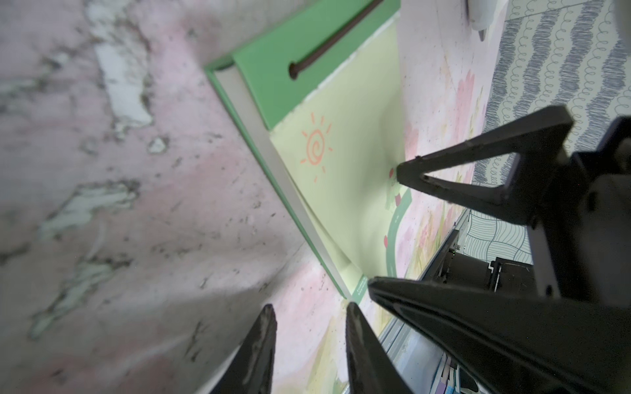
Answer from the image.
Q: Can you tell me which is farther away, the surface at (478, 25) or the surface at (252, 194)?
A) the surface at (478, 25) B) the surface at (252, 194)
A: A
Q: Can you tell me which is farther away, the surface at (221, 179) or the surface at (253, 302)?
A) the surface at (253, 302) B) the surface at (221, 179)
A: A
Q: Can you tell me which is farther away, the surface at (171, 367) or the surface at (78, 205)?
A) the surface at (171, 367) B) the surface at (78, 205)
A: A
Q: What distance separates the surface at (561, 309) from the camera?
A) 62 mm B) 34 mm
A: A
